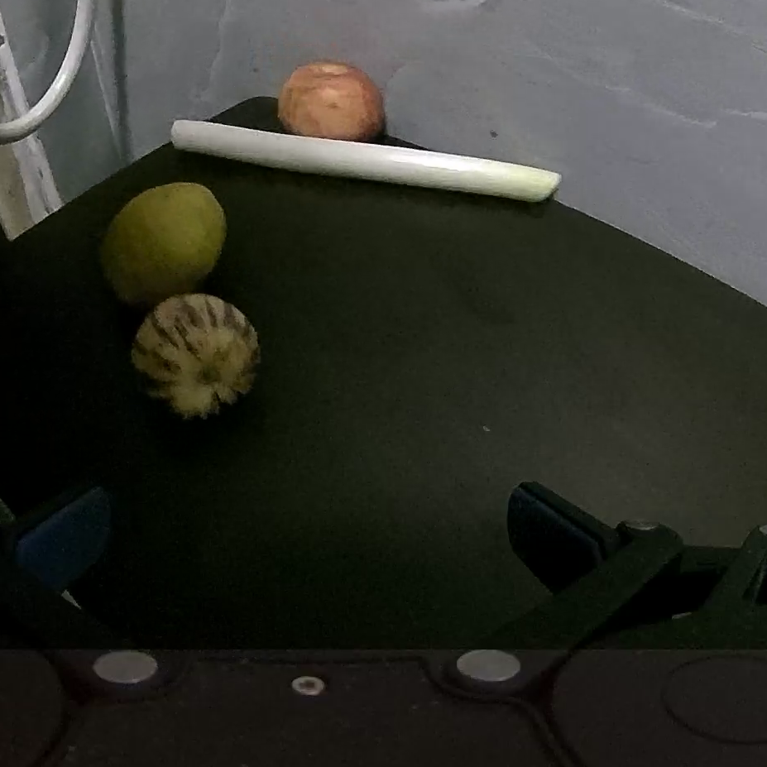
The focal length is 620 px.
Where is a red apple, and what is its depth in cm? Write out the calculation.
Position in the image: (333, 98)
Endpoints: (279, 95), (384, 105)
Span in the image = √((384 − 279)² + (105 − 95)²) = 105 px
Physical span ≈ 6.8 cm
Depth = focal length × physical span / span in the image = 620 × 6.8 / 105 = 40.2 cm
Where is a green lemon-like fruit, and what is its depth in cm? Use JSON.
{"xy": [163, 243], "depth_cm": 27.8}
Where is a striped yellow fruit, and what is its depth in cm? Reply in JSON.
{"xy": [196, 367], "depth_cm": 23.4}
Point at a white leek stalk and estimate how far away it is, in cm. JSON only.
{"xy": [368, 159], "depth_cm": 35.7}
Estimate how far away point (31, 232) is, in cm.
36.4
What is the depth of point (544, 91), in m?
0.320
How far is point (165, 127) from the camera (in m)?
0.593
